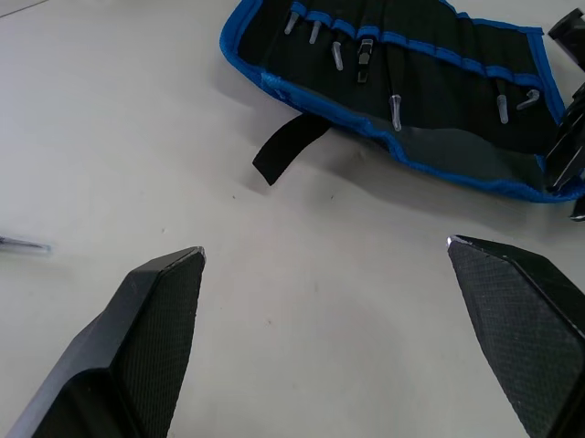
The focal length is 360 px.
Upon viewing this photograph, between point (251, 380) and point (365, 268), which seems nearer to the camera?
point (251, 380)

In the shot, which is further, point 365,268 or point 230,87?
point 230,87

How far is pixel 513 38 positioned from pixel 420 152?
0.154m

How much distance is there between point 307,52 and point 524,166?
14.0 centimetres

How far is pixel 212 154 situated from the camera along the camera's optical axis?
16.5cm

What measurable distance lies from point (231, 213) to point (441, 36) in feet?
0.671

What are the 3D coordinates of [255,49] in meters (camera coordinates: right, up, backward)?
(-0.022, 0.099, -0.211)

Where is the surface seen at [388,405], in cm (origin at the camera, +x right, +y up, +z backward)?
(3.2, -6.2, -11.8)

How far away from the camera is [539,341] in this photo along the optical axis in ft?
0.213

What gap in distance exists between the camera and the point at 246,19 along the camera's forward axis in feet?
0.716

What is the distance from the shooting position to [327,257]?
14.6 centimetres

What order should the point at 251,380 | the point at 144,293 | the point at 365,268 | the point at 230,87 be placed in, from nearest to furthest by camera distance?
the point at 144,293 → the point at 251,380 → the point at 365,268 → the point at 230,87

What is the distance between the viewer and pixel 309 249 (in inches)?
5.78

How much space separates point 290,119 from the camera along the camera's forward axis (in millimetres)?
183

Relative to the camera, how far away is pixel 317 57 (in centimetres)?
21.9

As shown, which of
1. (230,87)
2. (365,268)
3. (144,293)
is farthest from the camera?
(230,87)

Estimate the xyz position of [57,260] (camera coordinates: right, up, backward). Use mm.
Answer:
(-84, -15, -127)

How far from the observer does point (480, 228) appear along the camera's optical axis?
167 mm

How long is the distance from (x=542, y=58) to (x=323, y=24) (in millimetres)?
158

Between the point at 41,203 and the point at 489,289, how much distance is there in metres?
0.154

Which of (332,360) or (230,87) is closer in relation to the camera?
(332,360)

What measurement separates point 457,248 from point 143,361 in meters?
0.079

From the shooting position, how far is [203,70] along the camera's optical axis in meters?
0.192
